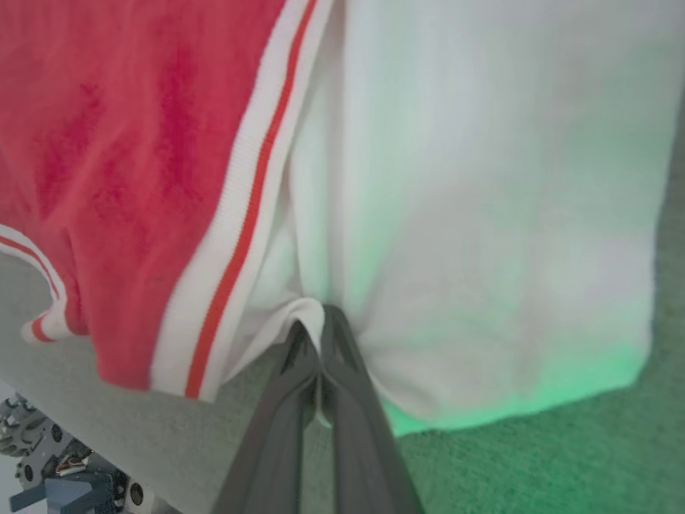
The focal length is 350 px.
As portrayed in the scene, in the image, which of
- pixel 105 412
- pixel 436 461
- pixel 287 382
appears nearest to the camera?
pixel 287 382

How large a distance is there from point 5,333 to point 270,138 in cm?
18.5

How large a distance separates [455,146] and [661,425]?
7.1 cm

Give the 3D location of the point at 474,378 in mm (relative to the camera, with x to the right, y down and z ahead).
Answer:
(30, 28, 83)

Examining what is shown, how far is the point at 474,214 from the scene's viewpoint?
80 millimetres

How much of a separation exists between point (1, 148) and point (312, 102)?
13.1 cm

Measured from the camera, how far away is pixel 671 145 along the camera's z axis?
2.75 inches

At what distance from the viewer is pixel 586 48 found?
6.9cm

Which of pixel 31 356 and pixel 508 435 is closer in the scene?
pixel 508 435

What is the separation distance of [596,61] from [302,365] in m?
0.084

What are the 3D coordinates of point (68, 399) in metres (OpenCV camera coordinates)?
(-0.126, 0.066, 0.148)

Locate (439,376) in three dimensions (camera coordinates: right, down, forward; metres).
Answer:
(0.022, 0.028, 0.085)

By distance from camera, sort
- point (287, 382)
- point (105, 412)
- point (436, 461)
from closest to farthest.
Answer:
1. point (287, 382)
2. point (436, 461)
3. point (105, 412)

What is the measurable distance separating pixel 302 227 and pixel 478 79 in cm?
5.1

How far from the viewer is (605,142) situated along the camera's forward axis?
0.072 m

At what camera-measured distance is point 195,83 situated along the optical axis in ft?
0.307

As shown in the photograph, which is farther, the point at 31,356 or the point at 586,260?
the point at 31,356

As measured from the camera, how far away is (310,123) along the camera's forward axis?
88 millimetres

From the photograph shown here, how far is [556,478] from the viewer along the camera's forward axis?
83 millimetres

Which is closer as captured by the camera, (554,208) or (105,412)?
(554,208)

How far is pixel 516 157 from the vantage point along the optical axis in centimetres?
7.6

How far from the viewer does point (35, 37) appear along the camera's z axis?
0.392ft
